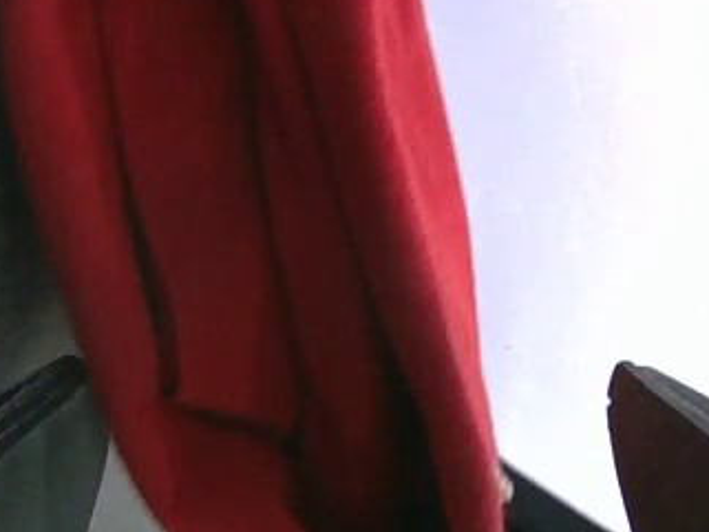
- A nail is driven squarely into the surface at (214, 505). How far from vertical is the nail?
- 63 deg
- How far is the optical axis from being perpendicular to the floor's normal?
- 7 deg
